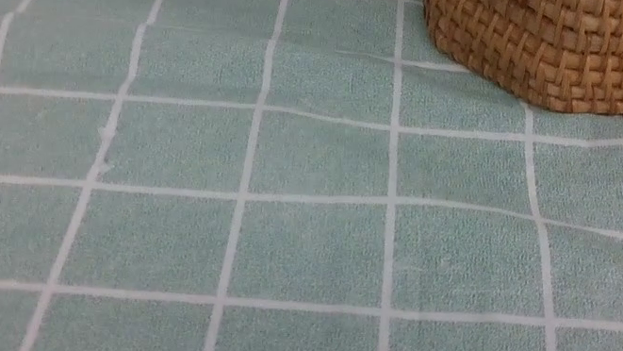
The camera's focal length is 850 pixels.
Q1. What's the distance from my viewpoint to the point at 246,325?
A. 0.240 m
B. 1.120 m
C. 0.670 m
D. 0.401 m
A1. A

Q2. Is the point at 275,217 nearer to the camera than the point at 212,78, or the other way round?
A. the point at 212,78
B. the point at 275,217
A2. B

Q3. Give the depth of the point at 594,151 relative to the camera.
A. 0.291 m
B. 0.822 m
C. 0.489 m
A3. A

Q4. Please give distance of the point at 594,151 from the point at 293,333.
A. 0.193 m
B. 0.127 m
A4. B

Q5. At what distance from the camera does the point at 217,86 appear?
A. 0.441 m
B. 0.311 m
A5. B

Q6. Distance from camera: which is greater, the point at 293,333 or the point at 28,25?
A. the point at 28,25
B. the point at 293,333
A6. A

